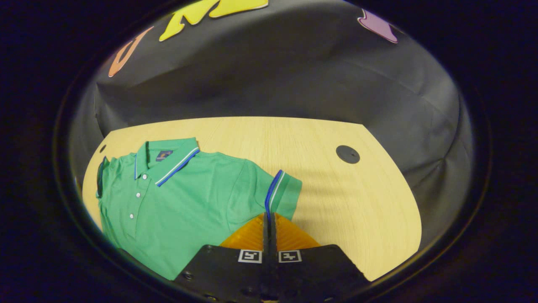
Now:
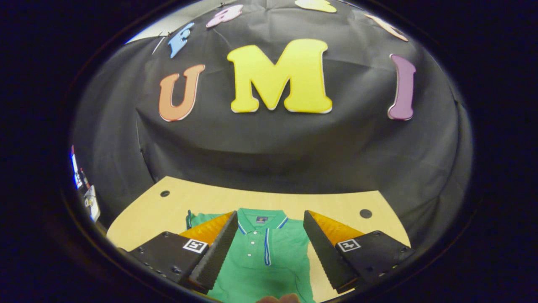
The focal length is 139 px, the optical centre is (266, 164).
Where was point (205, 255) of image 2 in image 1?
on the gripper
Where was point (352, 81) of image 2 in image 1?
out of view
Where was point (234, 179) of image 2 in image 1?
[161, 111]
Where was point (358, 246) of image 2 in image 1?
on the gripper
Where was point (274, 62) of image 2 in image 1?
out of view
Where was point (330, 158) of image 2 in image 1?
[277, 60]
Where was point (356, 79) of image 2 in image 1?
out of view
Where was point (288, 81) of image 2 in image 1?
out of view
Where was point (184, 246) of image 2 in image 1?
on the gripper
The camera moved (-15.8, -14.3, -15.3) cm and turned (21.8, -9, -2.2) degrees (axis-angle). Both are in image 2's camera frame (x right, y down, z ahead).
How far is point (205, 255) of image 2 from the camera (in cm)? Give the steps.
Same point in image 1: it moves with the camera, so can't triangulate
Depth: about 6.3 cm
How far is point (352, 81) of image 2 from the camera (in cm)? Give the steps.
Same point in image 1: out of view, so can't triangulate
Depth: about 31.2 cm
